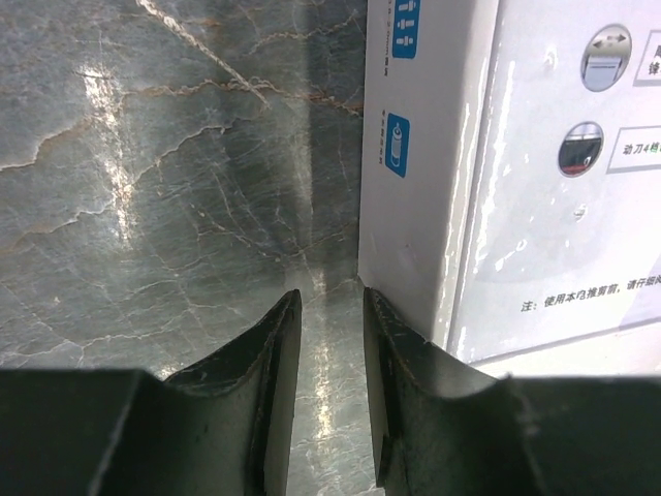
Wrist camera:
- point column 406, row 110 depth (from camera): 11.2 centimetres.
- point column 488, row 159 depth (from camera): 9.5 centimetres.
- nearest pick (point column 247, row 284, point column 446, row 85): Point column 446, row 85.
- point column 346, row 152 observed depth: 14.3 centimetres.
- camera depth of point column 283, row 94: 12.9 centimetres.
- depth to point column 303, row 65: 12.7 centimetres.
